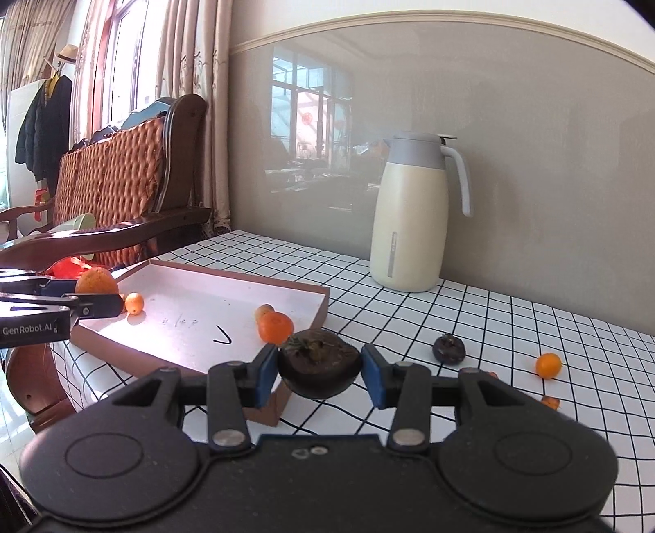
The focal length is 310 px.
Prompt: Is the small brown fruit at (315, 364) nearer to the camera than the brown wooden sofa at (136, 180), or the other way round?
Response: the small brown fruit

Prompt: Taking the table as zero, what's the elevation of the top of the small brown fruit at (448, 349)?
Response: 1.2 inches

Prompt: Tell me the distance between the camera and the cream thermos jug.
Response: 18.4 inches

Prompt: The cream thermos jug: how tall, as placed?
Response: 10.0 inches

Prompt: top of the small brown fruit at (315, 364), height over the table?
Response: 5.9 inches

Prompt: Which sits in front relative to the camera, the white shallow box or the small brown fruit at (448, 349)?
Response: the small brown fruit

